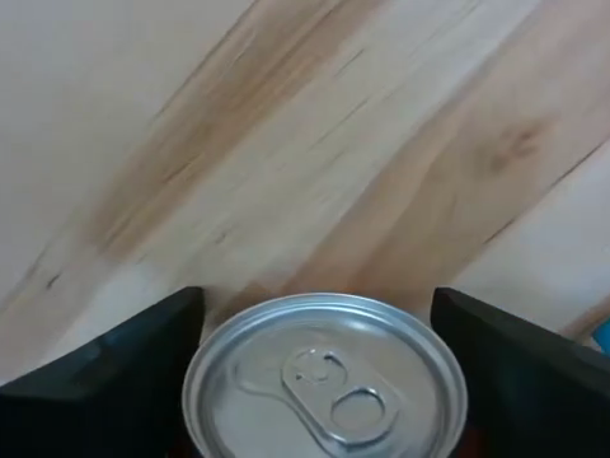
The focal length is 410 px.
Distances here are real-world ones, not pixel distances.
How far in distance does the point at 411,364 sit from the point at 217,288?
0.050 m

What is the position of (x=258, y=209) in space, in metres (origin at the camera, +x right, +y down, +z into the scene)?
(-0.011, -0.005, 0.096)

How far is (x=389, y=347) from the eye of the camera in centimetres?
9.4

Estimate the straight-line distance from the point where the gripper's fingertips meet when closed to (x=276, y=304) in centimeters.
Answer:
1.7

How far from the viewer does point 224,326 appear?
3.66 inches

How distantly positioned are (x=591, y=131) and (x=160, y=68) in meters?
0.098

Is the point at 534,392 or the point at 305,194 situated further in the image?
the point at 305,194

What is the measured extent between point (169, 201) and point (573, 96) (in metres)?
0.094

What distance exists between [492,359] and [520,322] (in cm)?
1.0

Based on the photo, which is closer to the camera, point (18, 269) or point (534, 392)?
point (534, 392)

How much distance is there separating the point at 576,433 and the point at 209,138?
0.271 ft

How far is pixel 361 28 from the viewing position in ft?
0.272

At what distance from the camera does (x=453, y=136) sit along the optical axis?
0.096 m

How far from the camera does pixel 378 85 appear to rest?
0.088 m

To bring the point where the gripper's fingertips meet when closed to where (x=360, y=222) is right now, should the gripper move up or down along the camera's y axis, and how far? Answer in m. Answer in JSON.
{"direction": "up", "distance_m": 0.022}

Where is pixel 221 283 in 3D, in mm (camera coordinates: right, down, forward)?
(-21, 14, 104)

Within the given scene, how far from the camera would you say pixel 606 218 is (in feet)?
0.365

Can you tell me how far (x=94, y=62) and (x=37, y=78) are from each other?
0.012m

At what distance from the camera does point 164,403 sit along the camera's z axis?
7.8 cm

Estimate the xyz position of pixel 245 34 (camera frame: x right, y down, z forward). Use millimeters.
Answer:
(-12, -38, 80)

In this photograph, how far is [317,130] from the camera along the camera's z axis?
3.56 inches

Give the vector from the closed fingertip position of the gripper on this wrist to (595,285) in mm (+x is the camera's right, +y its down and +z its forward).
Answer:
(79, -4, 11)

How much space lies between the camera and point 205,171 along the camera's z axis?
0.298ft

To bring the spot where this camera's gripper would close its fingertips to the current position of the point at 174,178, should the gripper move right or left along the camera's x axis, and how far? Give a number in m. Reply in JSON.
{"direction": "left", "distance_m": 0.032}
